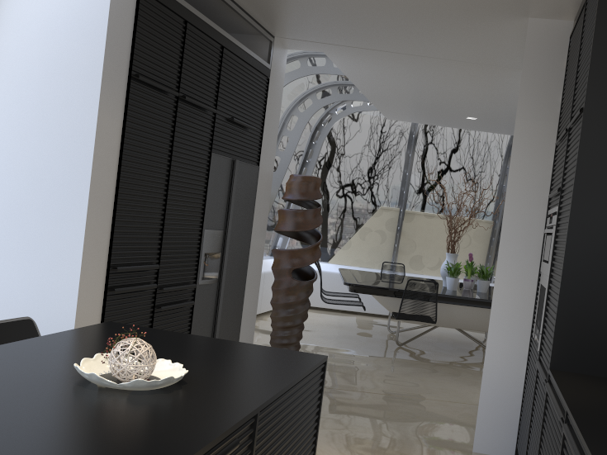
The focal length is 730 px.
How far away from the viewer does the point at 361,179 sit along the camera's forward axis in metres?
11.6

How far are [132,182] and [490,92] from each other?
4.33 meters

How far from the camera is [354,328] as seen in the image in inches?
392

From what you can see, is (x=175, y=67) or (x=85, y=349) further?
(x=175, y=67)

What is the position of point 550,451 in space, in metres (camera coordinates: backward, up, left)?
(-2.97, -0.93, -1.03)

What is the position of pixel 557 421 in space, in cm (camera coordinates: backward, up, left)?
(-286, -78, -102)

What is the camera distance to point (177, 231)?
4.89 m

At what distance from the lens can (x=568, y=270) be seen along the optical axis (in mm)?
3342

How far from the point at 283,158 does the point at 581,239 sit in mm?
6838

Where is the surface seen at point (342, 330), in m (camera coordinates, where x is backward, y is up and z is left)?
(-9.61, -1.36, -0.51)

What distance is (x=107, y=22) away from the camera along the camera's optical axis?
3843mm

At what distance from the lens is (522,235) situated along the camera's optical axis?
475cm

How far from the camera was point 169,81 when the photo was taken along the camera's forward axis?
4543 millimetres

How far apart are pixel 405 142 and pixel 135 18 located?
767cm

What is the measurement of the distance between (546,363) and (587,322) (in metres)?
0.42

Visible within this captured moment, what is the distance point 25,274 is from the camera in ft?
12.9

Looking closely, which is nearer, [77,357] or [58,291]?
[77,357]

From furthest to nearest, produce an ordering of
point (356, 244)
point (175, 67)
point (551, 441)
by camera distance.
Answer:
point (356, 244) → point (175, 67) → point (551, 441)

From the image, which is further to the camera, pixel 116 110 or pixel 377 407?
pixel 377 407

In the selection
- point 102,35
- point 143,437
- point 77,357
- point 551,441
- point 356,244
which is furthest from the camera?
point 356,244

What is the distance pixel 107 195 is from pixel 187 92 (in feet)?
3.57

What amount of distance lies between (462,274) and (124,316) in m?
8.36

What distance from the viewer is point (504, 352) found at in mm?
4769
